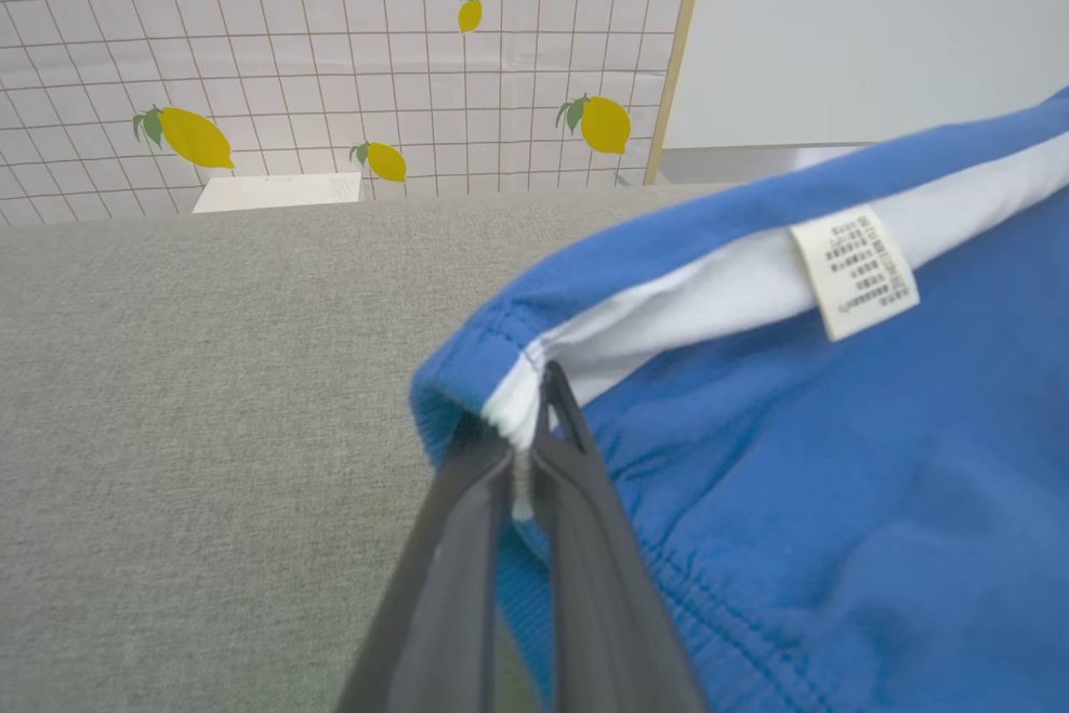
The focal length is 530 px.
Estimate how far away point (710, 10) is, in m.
0.87
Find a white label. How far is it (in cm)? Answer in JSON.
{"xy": [859, 271], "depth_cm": 12.8}
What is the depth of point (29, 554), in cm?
15.1
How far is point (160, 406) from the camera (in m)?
0.19
